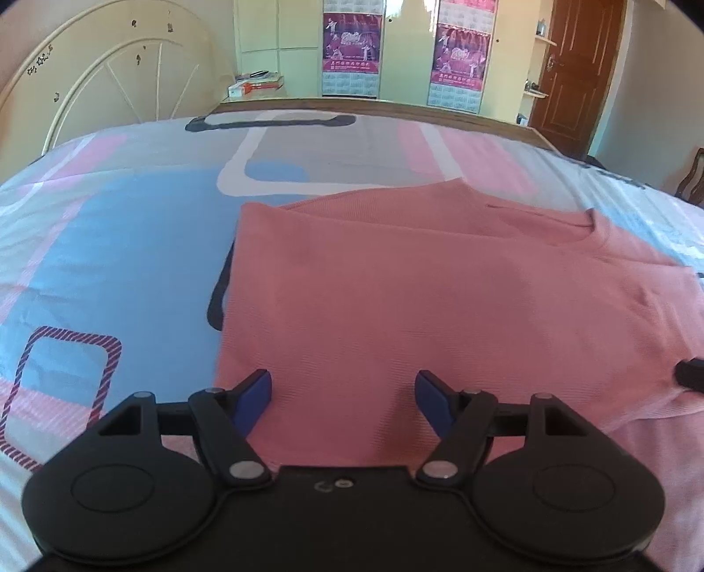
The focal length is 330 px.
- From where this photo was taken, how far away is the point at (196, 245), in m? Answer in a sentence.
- I'd estimate 0.232 m.
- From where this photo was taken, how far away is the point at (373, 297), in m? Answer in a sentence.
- I'd estimate 0.195 m.
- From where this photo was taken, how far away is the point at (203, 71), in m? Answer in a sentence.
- I'd estimate 1.341 m.
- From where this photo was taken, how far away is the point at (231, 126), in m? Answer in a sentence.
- I'd estimate 0.394 m.
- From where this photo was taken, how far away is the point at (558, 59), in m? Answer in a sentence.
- I'd estimate 1.847 m.
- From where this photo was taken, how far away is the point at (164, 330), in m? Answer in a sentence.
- I'd estimate 0.181 m.
